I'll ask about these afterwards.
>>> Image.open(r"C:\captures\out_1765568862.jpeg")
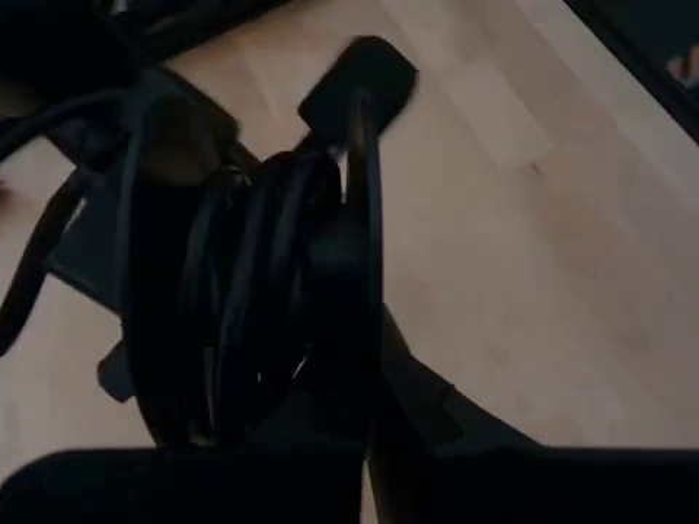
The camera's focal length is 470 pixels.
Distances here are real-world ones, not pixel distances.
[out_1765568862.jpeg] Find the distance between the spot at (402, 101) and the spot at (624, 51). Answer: Close to 28.5 centimeters.
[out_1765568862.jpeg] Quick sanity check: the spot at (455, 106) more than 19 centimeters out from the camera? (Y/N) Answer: Y
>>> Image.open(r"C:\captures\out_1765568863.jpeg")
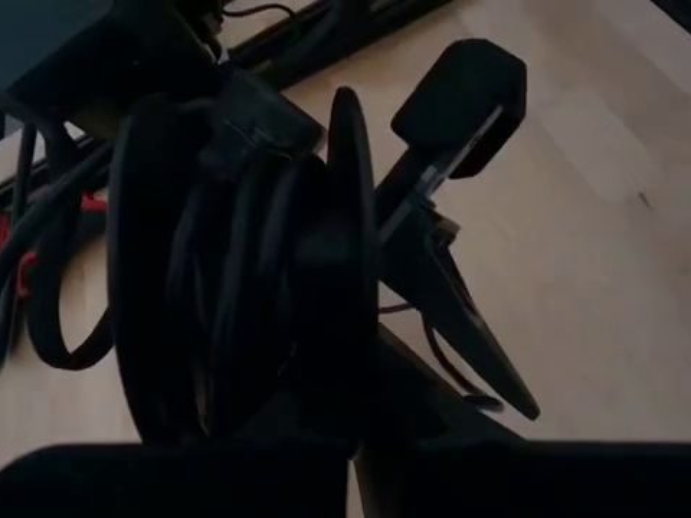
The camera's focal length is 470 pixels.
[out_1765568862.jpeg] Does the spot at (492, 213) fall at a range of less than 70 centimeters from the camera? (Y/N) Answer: Y
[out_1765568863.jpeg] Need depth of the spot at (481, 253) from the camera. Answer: It's 34.0 centimeters away.
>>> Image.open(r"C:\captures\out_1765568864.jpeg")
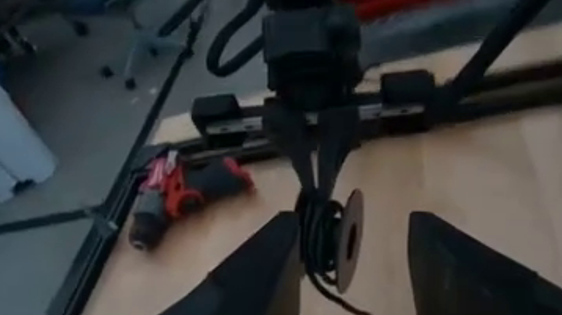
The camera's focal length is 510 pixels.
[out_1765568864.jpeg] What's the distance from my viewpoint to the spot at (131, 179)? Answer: Roughly 87.2 centimeters from the viewpoint.
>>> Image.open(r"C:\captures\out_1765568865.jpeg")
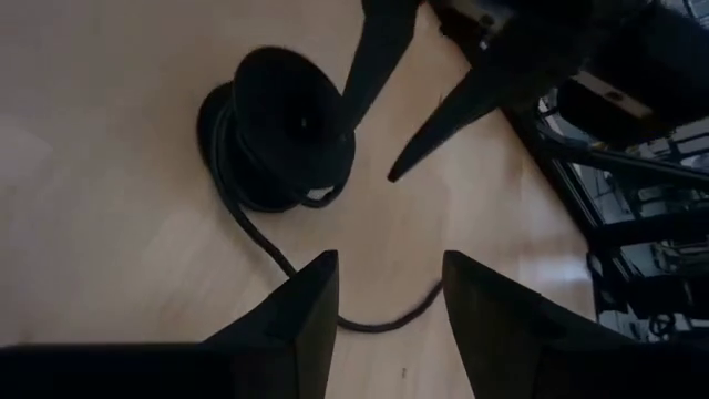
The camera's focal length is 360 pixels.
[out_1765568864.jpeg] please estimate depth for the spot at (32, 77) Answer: I'd say 380.5 centimeters.
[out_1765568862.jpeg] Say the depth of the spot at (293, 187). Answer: I'd say 9.5 centimeters.
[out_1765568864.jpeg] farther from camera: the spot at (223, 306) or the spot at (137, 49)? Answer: That's the spot at (137, 49).
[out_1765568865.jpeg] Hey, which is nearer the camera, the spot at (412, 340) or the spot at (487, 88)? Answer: The spot at (487, 88) is closest.
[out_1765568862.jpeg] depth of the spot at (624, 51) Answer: Somewhere near 36.0 centimeters.
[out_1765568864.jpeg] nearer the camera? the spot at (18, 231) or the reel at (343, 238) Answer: Pretty sure it's the reel at (343, 238).
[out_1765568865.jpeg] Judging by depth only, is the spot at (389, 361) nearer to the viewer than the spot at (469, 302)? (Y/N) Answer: N
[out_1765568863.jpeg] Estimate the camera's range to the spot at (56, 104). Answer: Looks like 13.2 centimeters.
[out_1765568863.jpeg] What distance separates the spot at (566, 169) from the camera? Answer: That's 34.8 centimeters.
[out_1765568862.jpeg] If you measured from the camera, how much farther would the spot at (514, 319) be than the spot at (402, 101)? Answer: By about 13.5 centimeters.
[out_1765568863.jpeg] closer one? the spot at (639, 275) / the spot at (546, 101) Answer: The spot at (639, 275) is the nearer one.
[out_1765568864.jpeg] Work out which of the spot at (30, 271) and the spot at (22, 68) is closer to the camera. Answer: It's the spot at (30, 271).
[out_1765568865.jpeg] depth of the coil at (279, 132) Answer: I'd estimate 15.4 centimeters.
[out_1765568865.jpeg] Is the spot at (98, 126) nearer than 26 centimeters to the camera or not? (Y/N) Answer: Y
